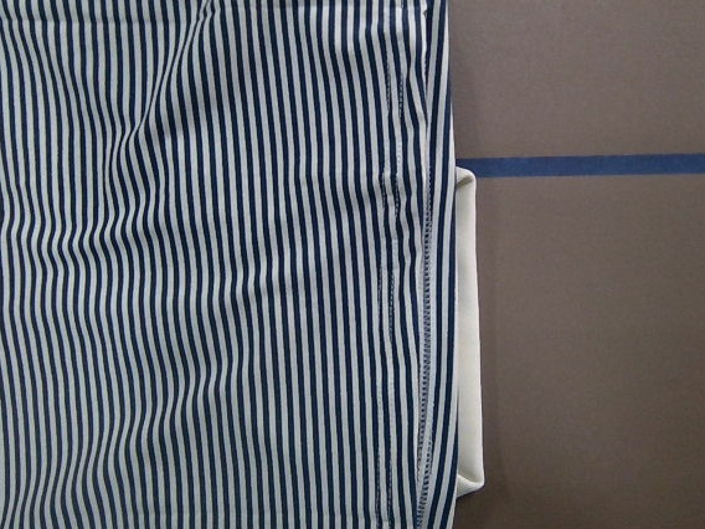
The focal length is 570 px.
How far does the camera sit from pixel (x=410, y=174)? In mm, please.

Roughly 278 millimetres

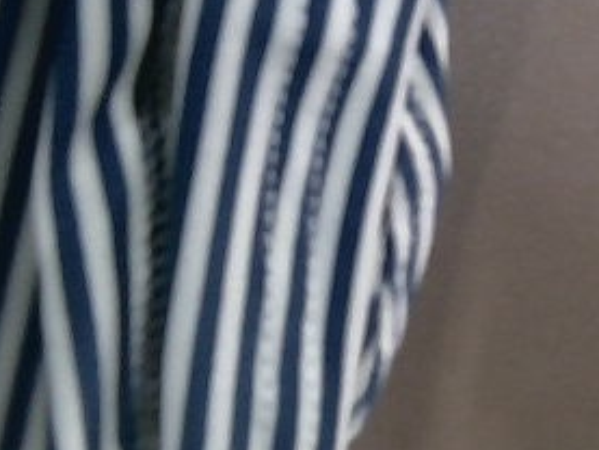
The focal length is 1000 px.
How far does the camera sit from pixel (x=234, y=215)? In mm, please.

Roughly 128 millimetres

